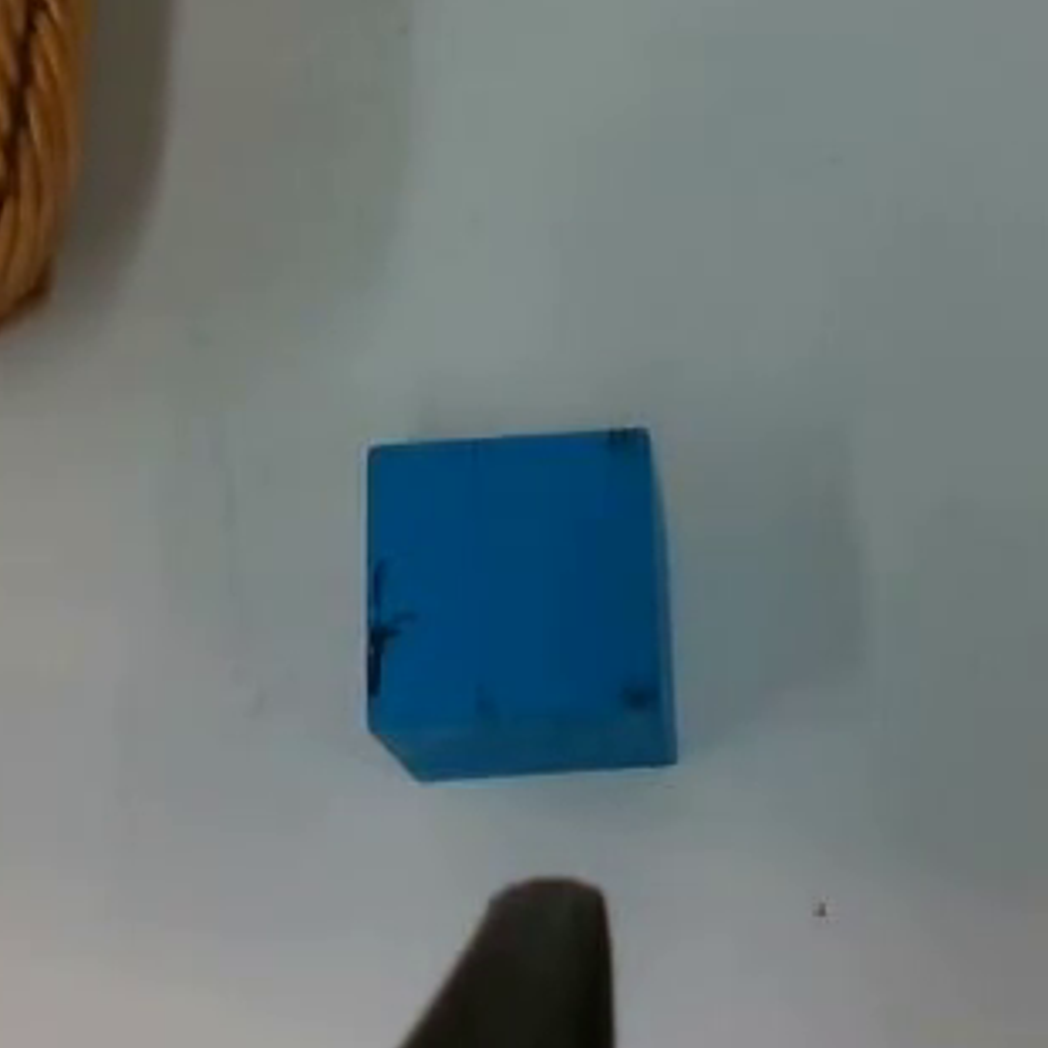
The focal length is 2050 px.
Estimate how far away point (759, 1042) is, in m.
0.364
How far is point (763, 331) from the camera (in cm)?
41.0
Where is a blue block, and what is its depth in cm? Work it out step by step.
Pixel: (513, 547)
Edge pixels: (503, 440), (525, 773)
Size in the image = √((525 − 503)² + (773 − 440)²) = 334 px
Physical size ≈ 6.2 cm
Depth = focal length × physical size / size in the image = 2050 × 6.2 / 334 = 38.1 cm
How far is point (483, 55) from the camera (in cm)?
43.5
